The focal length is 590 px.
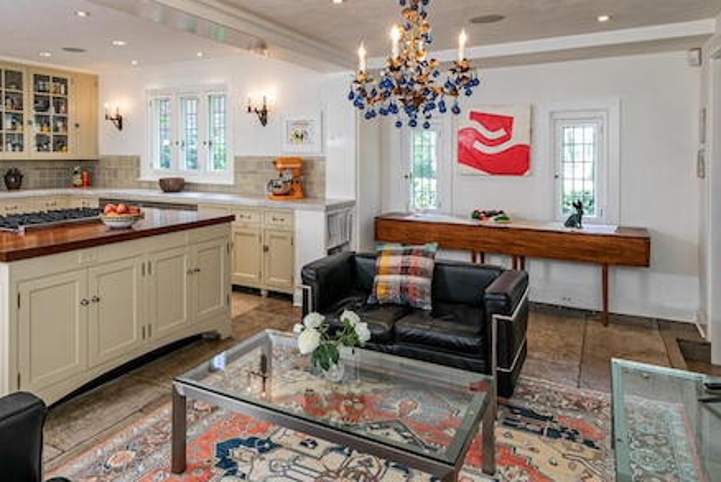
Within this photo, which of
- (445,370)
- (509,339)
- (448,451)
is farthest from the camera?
(509,339)

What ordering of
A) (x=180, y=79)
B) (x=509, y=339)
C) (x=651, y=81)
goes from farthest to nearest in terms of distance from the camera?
(x=180, y=79) > (x=651, y=81) > (x=509, y=339)

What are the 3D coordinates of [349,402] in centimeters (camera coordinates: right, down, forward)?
(-5, 70, 251)

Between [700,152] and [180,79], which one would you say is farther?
[180,79]

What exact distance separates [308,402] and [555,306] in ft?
13.6

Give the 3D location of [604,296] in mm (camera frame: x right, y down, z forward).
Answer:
(2154, 507, 5397)

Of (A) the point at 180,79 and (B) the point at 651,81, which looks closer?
(B) the point at 651,81

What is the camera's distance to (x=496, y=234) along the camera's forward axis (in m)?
5.69

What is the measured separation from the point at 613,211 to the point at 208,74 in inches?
184

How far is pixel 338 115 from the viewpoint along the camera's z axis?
6.32m

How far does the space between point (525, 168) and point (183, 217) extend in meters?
3.42

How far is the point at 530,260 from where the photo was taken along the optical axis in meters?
6.13

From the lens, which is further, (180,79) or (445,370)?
(180,79)

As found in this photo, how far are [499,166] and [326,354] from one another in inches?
158

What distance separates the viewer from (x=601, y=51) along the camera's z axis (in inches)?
212

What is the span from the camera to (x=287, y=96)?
21.8 ft

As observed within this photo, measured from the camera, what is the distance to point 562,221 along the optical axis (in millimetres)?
5954

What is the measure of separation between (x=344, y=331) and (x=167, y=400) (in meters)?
1.29

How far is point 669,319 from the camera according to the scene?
5.58 metres

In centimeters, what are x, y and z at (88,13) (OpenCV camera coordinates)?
(-220, -182, 473)

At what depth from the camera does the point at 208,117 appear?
23.5 ft

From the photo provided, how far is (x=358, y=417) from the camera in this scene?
236 centimetres

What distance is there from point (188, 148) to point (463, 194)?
11.3ft
